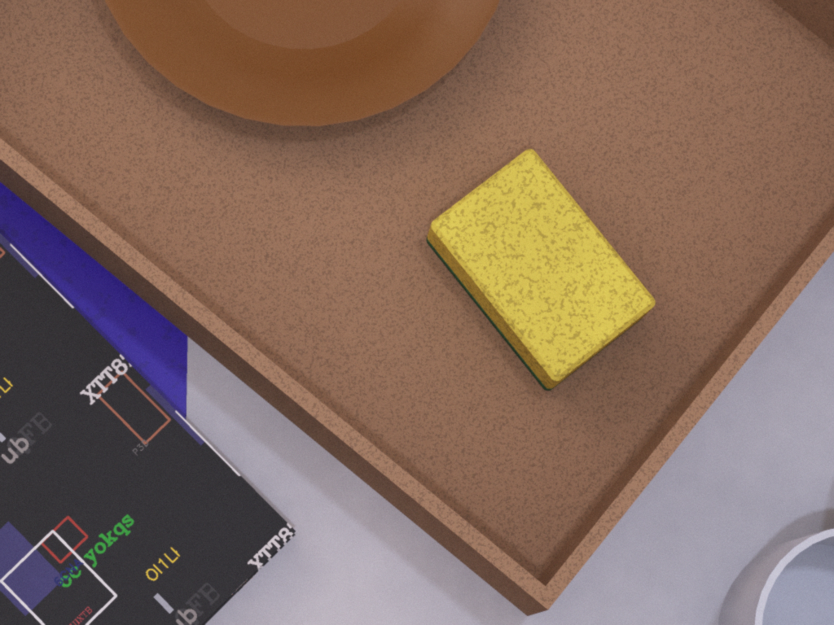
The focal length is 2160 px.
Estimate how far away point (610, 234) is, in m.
0.977
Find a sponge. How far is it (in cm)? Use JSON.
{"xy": [538, 269], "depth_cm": 93.7}
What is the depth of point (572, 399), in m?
0.963
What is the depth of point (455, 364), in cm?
96.2
